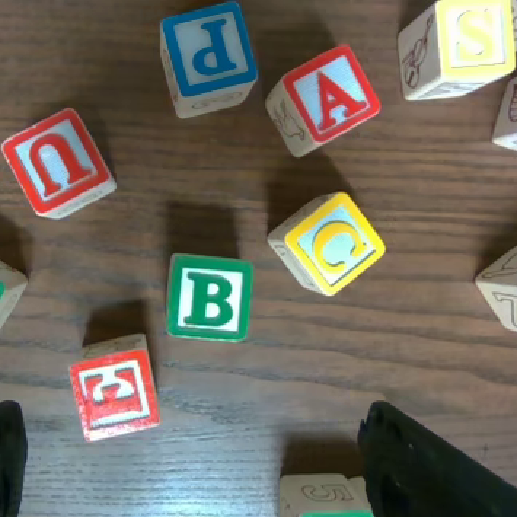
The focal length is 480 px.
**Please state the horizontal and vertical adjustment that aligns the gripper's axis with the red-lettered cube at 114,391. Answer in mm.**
It's 27 mm to the left and 47 mm down.

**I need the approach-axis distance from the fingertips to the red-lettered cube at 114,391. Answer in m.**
0.066 m.

